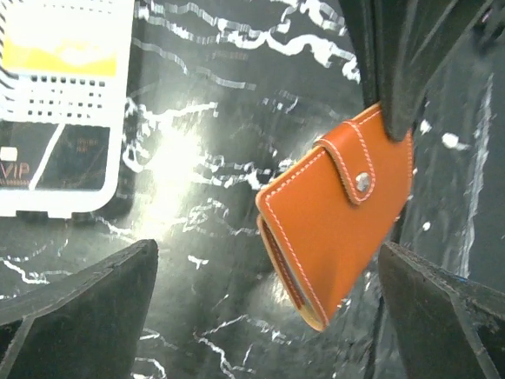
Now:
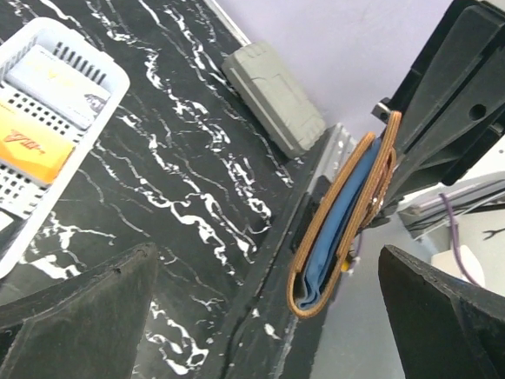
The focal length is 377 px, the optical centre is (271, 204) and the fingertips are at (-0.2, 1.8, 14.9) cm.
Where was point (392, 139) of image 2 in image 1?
out of view
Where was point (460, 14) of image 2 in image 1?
out of view
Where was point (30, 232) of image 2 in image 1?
[118, 139]
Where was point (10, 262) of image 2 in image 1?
[113, 176]
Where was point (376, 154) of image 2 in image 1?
out of view
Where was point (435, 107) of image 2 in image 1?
out of view
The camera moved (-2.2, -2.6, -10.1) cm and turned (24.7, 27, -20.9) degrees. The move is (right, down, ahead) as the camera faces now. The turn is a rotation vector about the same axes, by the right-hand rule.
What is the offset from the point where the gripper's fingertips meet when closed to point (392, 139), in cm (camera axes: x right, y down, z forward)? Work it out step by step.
Same point in image 1: out of view, so can't triangulate
Depth by eye ≈ 13.8 cm
Right of the camera = (x − centre x) × depth ÷ focal length = (392 − 271) × 13.8 ÷ 377 = 4.4 cm
Down from the camera = (y − centre y) × depth ÷ focal length = (139 − 204) × 13.8 ÷ 377 = -2.4 cm
Offset = (right, down, depth) − fingertips = (4.4, -2.4, 13.8) − (-0.2, 1.8, 14.9) = (4.6, -4.2, -1.1) cm
Between the fingers? no
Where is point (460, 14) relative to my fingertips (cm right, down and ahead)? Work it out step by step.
Same point in image 1: out of view, so can't triangulate
Depth by eye ≈ 20.8 cm
Right of the camera ≈ 10.6 cm
Down from the camera ≈ -10.6 cm
Offset = (right, down, depth) − fingertips = (10.6, -10.6, 20.8) − (-0.2, 1.8, 14.9) = (10.8, -12.4, 5.9) cm
Between the fingers? no
